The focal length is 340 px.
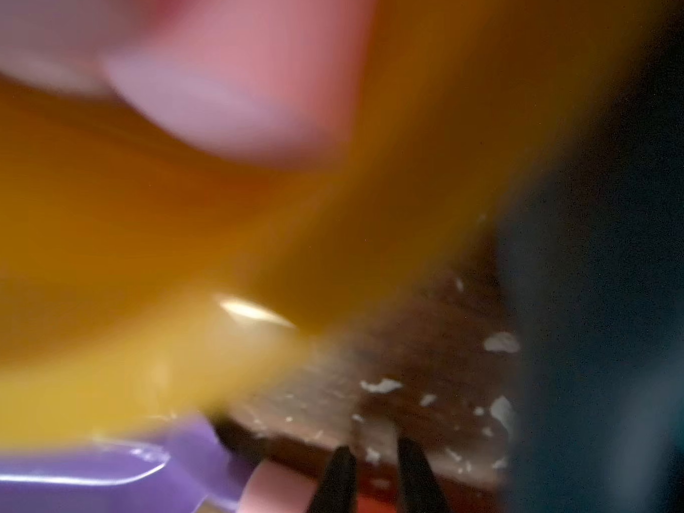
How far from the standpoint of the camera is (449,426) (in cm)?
10.2

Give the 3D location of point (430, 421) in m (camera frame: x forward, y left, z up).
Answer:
(0.102, -0.028, -0.048)

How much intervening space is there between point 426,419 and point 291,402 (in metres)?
0.042

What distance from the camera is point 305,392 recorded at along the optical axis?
0.105 m

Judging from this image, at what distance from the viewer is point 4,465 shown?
12.1 centimetres

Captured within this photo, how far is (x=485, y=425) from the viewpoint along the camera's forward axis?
0.328 feet

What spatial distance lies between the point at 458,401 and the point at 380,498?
0.135 feet

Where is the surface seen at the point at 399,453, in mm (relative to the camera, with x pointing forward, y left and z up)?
(84, -15, -47)

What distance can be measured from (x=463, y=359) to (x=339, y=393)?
0.039 m

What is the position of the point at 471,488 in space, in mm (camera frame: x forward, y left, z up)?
(104, -41, -69)

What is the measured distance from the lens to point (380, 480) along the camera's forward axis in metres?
0.107

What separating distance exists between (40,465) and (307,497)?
3.77 inches

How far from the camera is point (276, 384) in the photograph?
0.105 meters

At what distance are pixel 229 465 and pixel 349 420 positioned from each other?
44 millimetres

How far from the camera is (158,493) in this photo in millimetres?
117

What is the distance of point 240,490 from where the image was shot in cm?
10.9

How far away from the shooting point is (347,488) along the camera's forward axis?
0.255 feet
